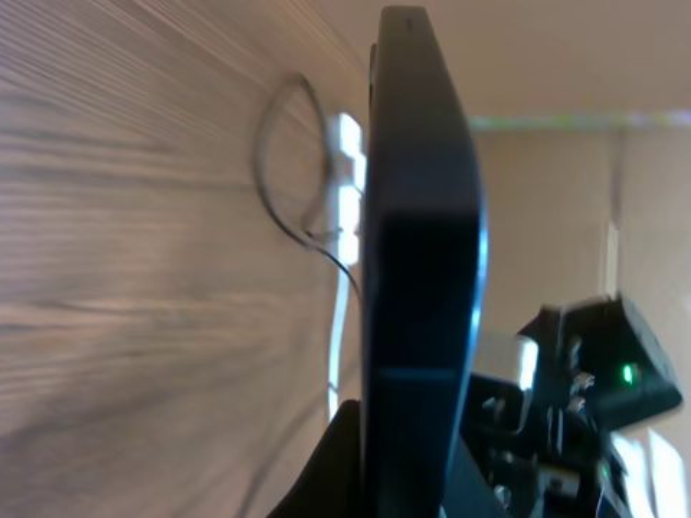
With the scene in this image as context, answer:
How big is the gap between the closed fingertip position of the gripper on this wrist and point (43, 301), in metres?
0.270

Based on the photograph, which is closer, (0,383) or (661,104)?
(0,383)

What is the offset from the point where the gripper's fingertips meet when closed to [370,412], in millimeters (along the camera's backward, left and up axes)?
(41, 3, 16)

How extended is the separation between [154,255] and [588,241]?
34.66 inches

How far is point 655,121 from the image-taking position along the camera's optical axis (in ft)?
3.012

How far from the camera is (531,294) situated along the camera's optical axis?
98.9 cm

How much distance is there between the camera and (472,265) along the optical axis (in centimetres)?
4.5

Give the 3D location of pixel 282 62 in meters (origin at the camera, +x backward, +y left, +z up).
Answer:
(-0.539, 0.070, 0.224)

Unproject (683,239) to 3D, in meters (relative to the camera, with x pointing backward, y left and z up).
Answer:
(-0.889, -0.681, 0.039)

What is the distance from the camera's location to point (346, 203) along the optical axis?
2.197 feet

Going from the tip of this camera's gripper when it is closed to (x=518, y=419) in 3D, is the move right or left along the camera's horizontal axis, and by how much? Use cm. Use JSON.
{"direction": "right", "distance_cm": 7.2}

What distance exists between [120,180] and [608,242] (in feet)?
3.045

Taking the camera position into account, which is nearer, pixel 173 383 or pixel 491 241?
pixel 173 383

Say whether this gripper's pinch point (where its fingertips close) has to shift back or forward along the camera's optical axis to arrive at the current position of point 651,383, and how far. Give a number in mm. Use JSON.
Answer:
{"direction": "forward", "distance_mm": 147}

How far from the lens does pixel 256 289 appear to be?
1.669ft

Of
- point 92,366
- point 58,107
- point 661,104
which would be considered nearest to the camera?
point 58,107

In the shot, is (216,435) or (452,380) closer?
(452,380)

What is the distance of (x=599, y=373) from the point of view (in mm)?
252

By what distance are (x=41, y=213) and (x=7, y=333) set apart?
70 mm

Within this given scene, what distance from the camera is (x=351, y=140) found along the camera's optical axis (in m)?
0.670

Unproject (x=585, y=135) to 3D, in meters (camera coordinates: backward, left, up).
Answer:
(-0.967, -0.516, 0.265)

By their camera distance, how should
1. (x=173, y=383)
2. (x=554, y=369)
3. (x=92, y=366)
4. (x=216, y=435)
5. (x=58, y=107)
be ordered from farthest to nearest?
(x=216, y=435), (x=173, y=383), (x=92, y=366), (x=58, y=107), (x=554, y=369)

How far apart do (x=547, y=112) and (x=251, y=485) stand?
34.69 inches

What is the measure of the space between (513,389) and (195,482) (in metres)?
0.343

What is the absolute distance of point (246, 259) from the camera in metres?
0.489

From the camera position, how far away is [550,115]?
97.1 cm

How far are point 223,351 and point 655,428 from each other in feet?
2.943
